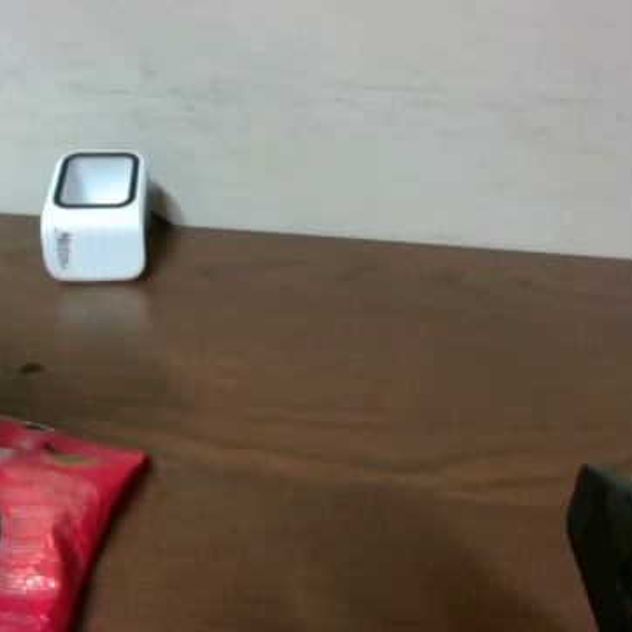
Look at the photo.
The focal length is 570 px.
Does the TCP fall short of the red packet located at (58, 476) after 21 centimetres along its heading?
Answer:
No.
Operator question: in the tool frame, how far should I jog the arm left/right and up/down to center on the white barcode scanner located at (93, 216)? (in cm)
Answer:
It's 15.4 centimetres left and 5.3 centimetres down in the gripper's frame.
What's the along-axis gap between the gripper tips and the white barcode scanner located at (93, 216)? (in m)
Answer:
About 0.396 metres along the axis.
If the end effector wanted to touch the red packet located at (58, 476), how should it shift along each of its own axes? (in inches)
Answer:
In the end effector's own frame, reaching the red packet located at (58, 476) takes a move of 4.1 inches left, 4.4 inches down and 5.6 inches forward.
